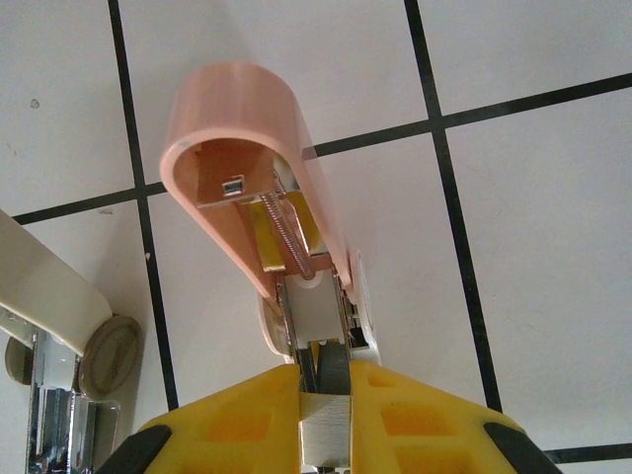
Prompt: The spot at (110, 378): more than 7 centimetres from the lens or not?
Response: Yes

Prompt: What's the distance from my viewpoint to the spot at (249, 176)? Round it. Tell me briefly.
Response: 6 centimetres or so.

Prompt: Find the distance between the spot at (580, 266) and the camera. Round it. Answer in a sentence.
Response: The camera is 11 centimetres from the spot at (580, 266).

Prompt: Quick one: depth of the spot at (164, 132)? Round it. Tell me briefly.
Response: About 13 centimetres from the camera.

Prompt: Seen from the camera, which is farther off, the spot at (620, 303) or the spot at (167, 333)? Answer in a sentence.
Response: The spot at (167, 333) is more distant.

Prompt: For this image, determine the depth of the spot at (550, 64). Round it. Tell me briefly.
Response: 11 centimetres.

